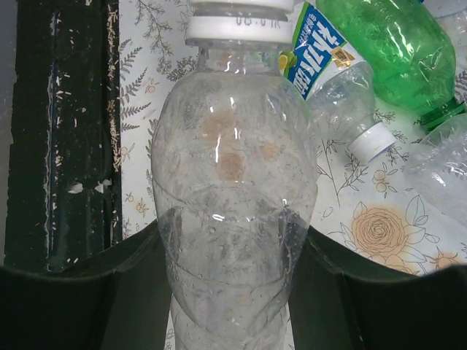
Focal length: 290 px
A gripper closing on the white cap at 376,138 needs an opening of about 0.019 m.
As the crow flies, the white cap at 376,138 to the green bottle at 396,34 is 0.083 m.
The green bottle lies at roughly 0.214 m from the camera.
